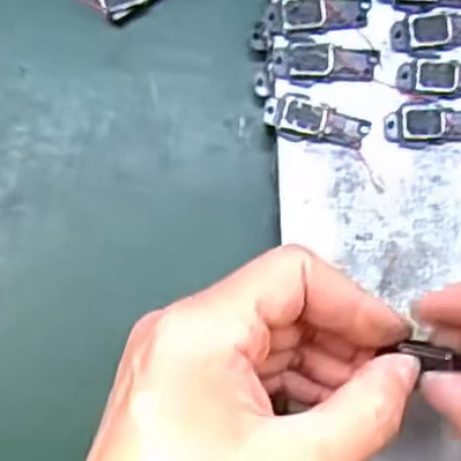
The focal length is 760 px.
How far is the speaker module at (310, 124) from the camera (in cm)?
28.9
